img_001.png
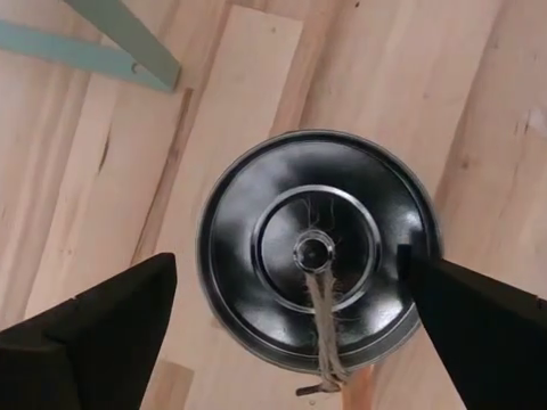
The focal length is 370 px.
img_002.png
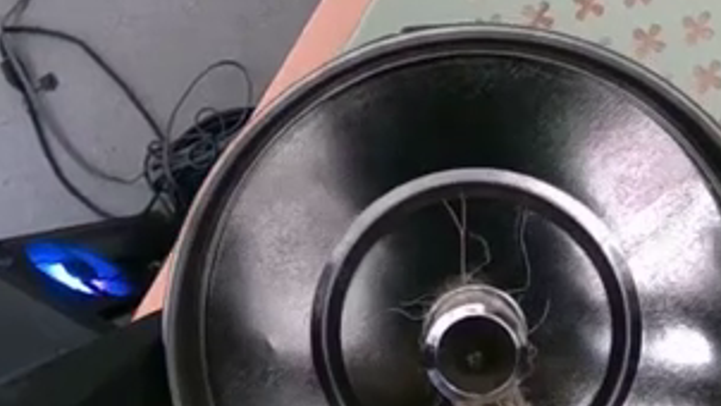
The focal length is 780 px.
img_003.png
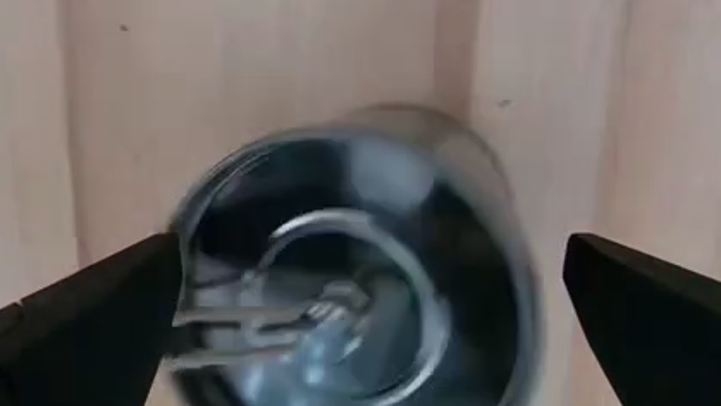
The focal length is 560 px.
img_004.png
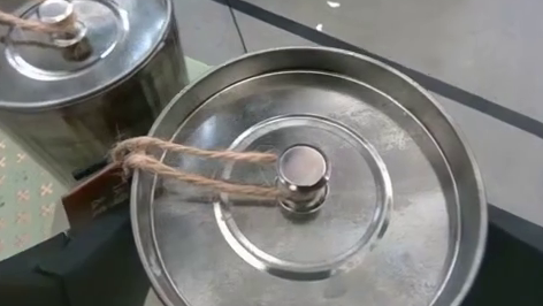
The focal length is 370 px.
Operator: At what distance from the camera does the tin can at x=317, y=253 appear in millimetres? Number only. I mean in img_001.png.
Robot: 111
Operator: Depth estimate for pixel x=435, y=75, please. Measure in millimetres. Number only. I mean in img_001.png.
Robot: 191
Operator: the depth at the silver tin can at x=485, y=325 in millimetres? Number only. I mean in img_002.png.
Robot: 87
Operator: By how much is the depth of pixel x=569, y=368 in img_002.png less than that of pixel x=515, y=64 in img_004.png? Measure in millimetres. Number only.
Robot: 1366
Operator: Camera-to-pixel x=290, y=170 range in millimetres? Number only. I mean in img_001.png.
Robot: 112
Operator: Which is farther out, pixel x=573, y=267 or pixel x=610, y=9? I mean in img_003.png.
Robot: pixel x=610, y=9
